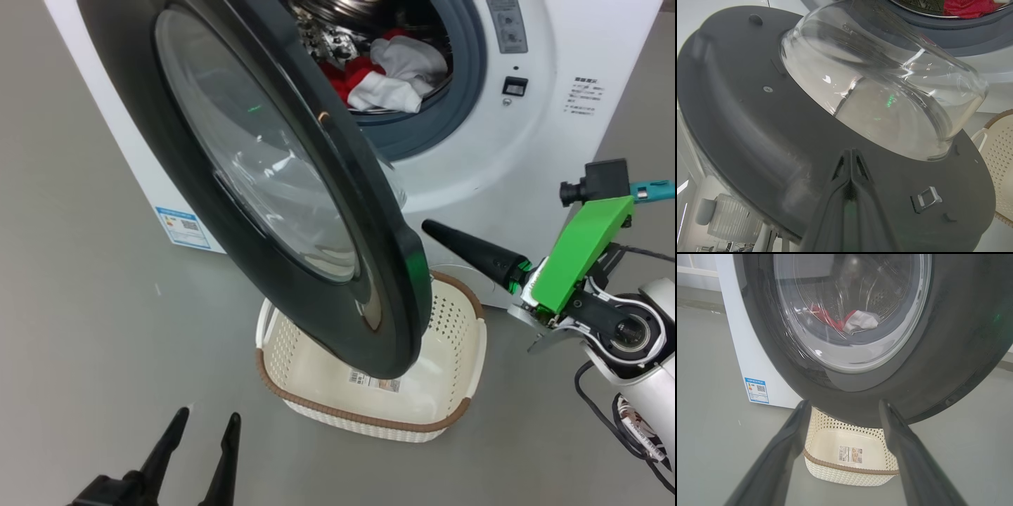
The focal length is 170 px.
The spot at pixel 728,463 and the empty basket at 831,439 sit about 0.325 m from each other.
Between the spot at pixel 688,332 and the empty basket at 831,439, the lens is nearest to the empty basket at 831,439.
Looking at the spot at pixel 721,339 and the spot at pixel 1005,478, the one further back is the spot at pixel 721,339.
